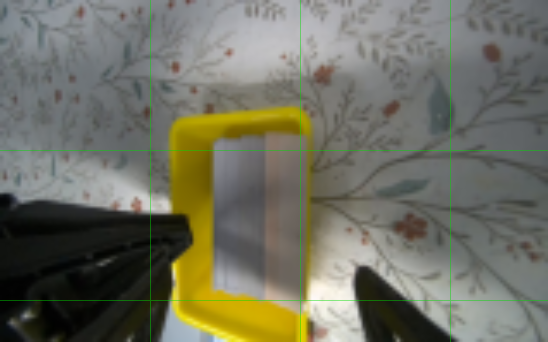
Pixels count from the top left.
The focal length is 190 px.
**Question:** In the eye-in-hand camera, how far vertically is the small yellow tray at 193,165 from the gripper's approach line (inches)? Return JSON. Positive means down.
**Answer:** {"down_in": -1.0}

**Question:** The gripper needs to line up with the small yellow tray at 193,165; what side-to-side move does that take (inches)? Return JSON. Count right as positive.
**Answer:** {"right_in": -1.9}

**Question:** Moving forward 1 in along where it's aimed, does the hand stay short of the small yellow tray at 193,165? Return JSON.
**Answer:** {"result": true}

